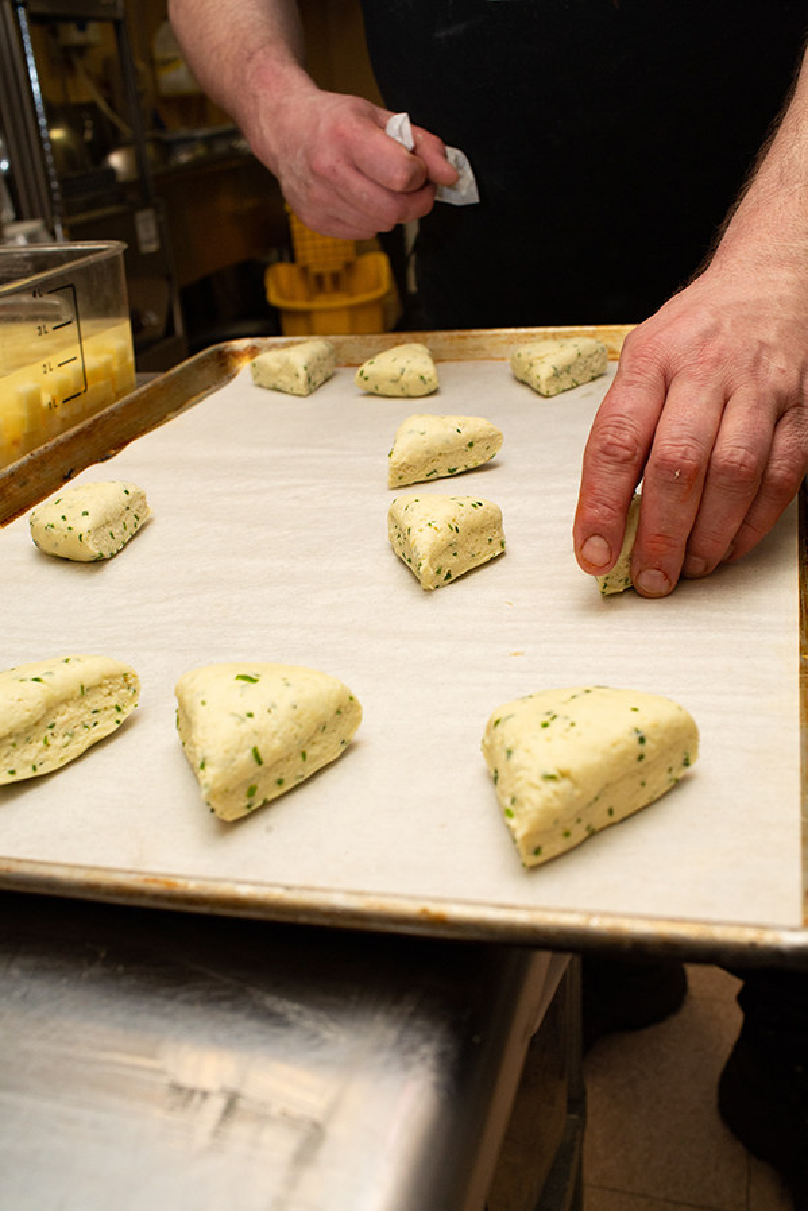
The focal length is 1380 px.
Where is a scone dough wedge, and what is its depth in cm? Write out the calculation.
Location: (583, 762)
Endpoints: (497, 794), (691, 719)
Size in pixels = sqrt((691 - 497)**2 + (794 - 719)**2) = 208 px
True size ~ 7.5 cm
Distance from the camera = focal length * true size / size in pixels = 1380 * 7.5 / 208 = 49.8 cm
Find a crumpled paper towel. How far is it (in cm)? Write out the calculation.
Location: (453, 158)
Endpoints: (391, 117), (478, 201)
Size in pixels = sqrt((478 - 391)**2 + (201 - 117)**2) = 121 px
True size ~ 7.3 cm
Distance from the camera = focal length * true size / size in pixels = 1380 * 7.3 / 121 = 83.3 cm
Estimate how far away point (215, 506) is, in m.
0.714
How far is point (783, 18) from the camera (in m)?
0.763
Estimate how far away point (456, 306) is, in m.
0.950
